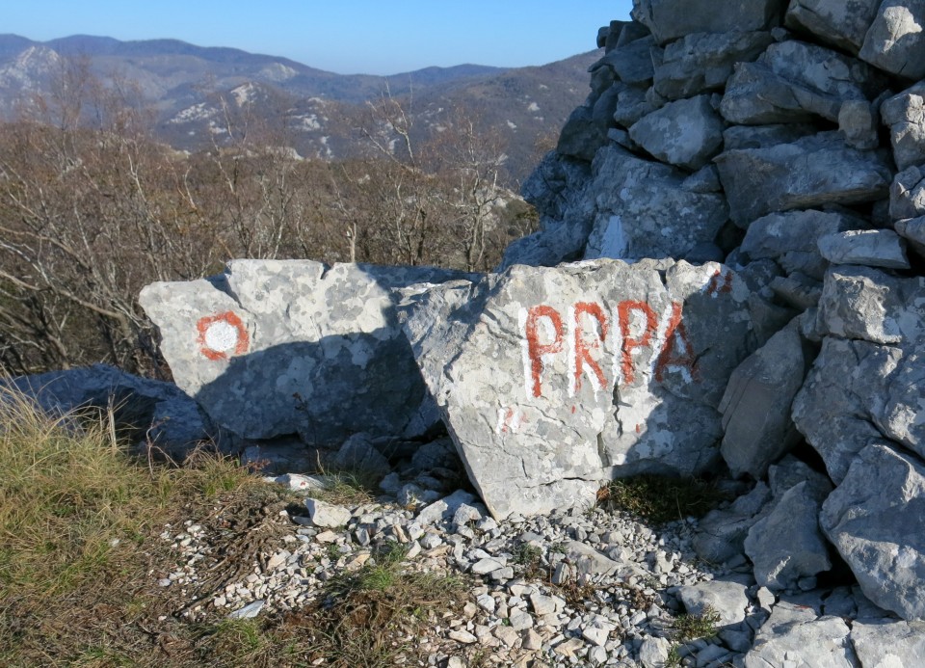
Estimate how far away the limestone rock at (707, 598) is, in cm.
314.3
